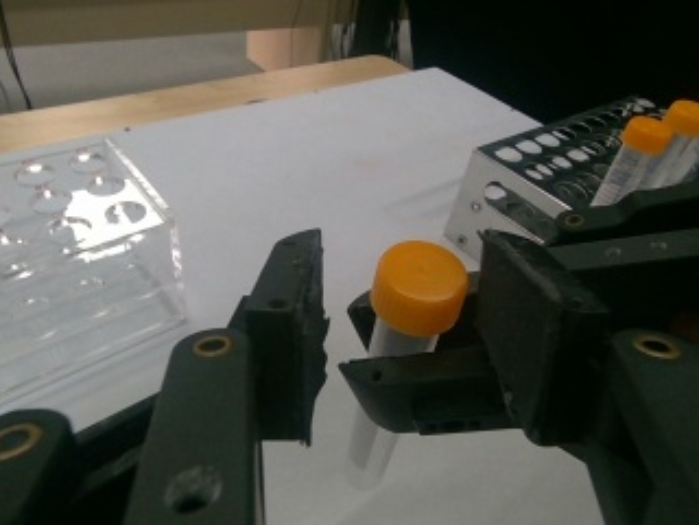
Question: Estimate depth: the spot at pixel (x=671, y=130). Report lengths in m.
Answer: 0.253 m

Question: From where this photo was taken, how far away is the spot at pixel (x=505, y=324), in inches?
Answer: 3.6 in

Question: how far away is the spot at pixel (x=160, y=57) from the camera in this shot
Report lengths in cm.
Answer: 212.7 cm

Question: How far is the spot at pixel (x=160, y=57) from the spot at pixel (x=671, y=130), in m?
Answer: 2.296 m

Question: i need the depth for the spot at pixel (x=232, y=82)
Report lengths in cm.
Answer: 53.7 cm

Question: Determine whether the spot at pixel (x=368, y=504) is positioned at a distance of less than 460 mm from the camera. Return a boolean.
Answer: true

